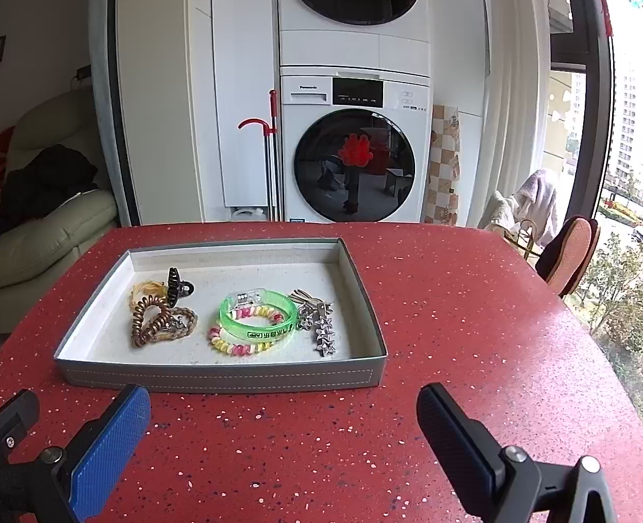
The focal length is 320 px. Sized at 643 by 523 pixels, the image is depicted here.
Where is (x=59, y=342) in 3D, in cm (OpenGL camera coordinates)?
(-29.5, -8.4, -26.0)

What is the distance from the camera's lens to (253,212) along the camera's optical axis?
1.38 m

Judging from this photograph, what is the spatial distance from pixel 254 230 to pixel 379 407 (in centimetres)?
36.3

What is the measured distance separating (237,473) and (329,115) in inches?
47.36

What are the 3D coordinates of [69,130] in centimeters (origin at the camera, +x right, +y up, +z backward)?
(-114.6, 67.2, -105.5)

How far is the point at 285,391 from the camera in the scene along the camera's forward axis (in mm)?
235

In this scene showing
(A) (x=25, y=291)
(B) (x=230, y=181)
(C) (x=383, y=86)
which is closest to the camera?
(A) (x=25, y=291)

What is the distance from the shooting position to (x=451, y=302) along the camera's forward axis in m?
0.36

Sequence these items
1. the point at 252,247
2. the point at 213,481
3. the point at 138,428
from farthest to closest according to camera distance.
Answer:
the point at 252,247 → the point at 213,481 → the point at 138,428

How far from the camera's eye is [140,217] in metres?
1.03

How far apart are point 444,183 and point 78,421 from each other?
145.5 centimetres

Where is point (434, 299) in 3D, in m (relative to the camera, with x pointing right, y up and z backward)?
(0.136, -0.043, -0.361)

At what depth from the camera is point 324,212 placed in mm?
1339

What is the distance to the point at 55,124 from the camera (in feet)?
3.37

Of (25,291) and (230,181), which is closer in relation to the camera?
(25,291)

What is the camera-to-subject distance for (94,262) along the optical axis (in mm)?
419

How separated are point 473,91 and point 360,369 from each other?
1513mm

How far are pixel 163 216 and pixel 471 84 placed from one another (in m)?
1.46

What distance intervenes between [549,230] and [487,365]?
0.73 metres

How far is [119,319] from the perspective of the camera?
29.6 centimetres

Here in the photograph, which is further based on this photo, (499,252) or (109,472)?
(499,252)

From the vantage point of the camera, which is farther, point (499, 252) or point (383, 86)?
point (383, 86)

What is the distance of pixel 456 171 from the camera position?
129.9cm
